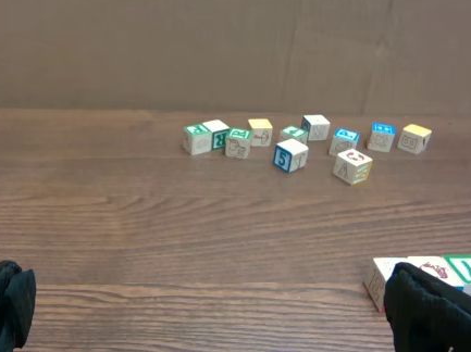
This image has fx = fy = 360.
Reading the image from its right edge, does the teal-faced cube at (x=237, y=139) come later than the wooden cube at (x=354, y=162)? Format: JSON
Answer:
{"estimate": "yes"}
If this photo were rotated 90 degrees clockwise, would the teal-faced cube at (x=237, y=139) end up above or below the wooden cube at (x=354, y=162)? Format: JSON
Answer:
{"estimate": "above"}
